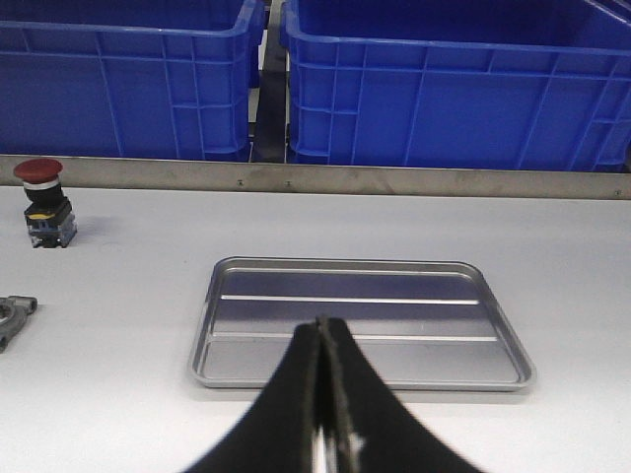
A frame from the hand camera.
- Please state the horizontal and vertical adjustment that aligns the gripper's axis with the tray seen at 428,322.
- right: 88 mm and down: 138 mm
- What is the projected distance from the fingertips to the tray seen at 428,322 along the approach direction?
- 239 mm
